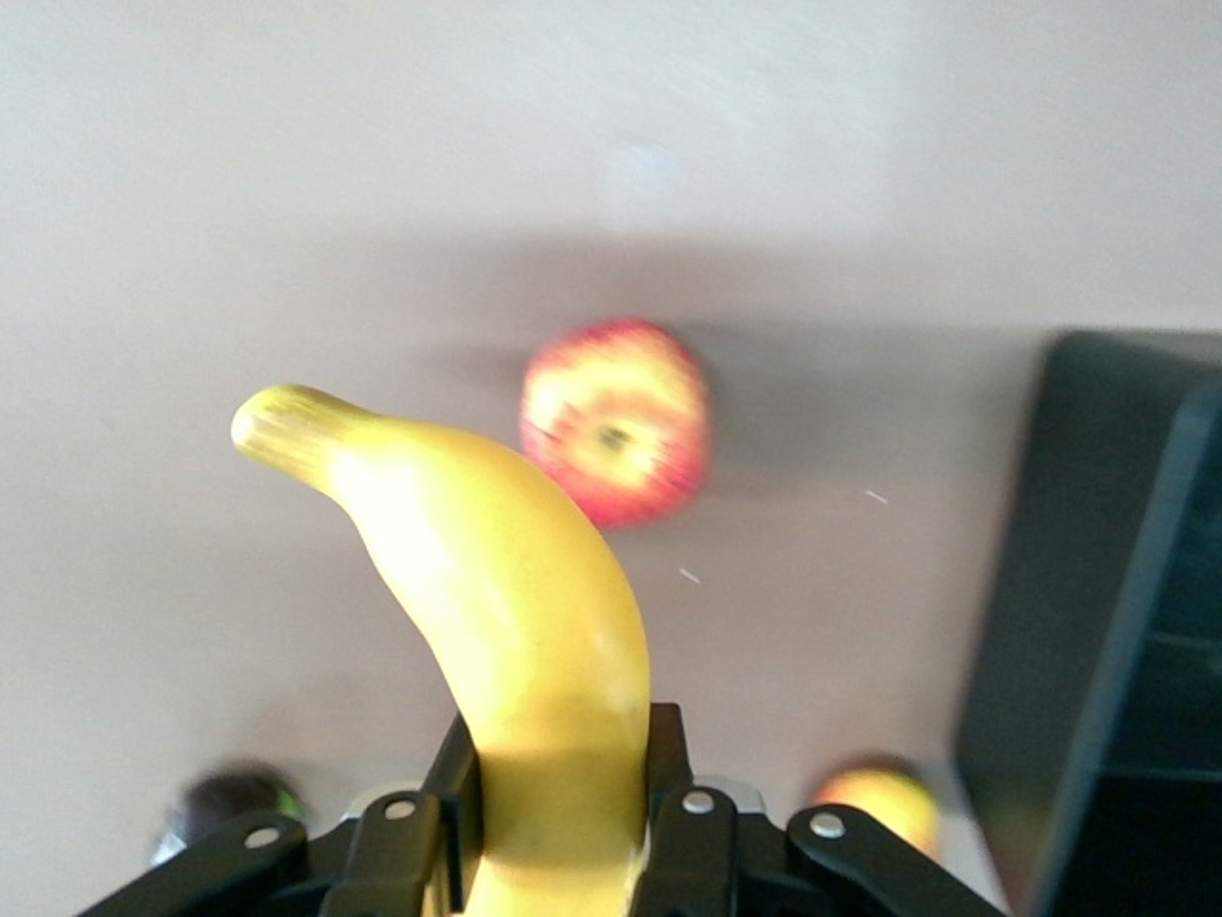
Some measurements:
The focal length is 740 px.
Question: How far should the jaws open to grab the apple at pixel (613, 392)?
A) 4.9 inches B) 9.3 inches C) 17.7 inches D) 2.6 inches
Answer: D

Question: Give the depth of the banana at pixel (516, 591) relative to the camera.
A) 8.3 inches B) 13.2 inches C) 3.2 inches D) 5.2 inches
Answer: D

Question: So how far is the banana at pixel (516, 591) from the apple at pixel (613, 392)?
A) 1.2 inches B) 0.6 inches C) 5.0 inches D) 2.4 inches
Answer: C

